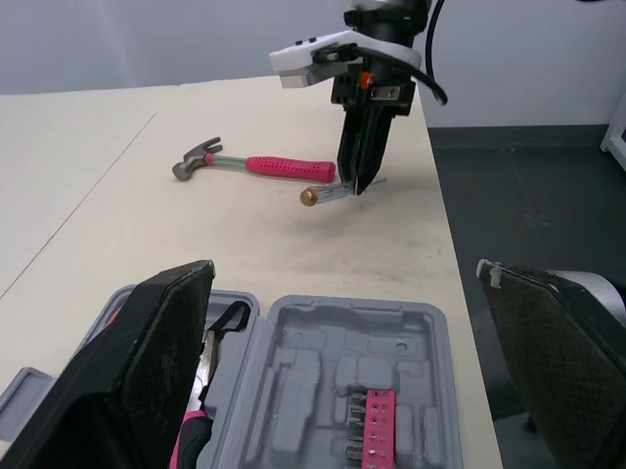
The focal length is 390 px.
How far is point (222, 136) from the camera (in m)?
0.496
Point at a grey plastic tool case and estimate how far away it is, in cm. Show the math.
Pixel: (290, 370)
Opposite edges: (213, 379), (452, 379)
Span in pixels = 452 − 213 = 239 px
Actual span ≈ 14.4 cm
Distance = focal length × actual span ÷ span in pixels = 390 × 14.4 ÷ 239 = 23.5 cm
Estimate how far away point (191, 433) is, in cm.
21.4
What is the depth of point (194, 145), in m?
0.488
